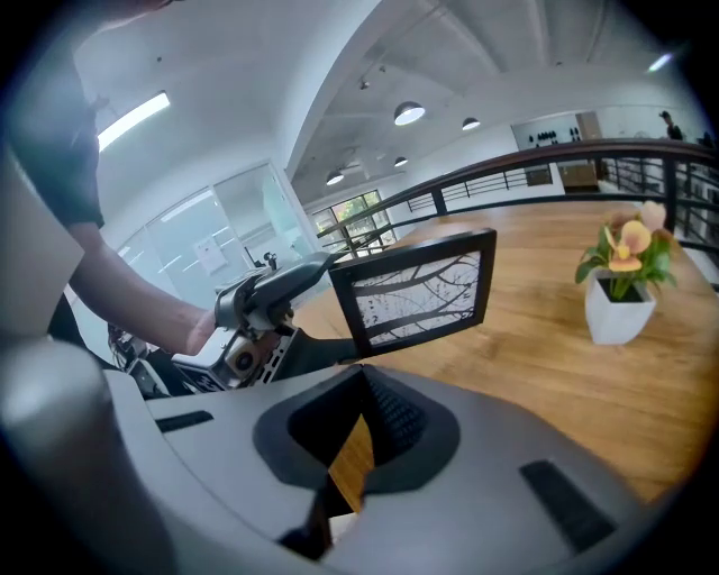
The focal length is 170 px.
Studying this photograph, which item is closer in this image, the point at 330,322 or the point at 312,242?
the point at 330,322

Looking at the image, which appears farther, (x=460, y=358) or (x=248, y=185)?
(x=248, y=185)

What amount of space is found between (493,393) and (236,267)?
8.669 ft

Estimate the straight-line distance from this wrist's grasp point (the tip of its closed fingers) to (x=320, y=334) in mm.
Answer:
287

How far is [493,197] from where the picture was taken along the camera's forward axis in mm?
3901

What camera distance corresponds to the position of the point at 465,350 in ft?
0.62

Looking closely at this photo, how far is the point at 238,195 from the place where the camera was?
221.9cm

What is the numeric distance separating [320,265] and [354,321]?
0.06 metres

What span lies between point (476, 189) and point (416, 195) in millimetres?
4892

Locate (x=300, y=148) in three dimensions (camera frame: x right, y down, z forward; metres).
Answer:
(-0.778, -1.735, 1.820)

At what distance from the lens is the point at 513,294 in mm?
220

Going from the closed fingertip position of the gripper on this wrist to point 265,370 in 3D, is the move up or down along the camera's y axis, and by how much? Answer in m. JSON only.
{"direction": "down", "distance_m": 0.027}

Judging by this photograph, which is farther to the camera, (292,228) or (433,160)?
(433,160)

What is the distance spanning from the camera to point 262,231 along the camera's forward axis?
10.099ft

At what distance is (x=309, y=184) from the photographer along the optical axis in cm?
403.1

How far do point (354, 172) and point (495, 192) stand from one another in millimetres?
4258

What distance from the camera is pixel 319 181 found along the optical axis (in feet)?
13.59

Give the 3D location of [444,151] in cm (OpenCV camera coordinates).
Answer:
(265.8, -410.3, 423.3)

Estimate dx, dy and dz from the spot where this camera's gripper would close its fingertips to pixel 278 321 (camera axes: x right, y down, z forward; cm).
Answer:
(-6.8, -1.6, 3.8)

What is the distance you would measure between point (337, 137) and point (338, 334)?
4.84 m

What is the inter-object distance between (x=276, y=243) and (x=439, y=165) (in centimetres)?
545.4

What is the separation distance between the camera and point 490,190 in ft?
12.71

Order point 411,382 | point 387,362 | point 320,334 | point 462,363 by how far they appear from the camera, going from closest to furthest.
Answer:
point 411,382 < point 462,363 < point 387,362 < point 320,334

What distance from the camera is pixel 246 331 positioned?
0.13 meters

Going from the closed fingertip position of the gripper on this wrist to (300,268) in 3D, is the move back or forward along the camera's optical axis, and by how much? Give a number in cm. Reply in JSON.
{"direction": "forward", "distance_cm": 2.2}

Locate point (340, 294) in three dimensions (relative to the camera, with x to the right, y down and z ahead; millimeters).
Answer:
(-15, 11, 131)

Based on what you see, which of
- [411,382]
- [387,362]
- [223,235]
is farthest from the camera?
[223,235]
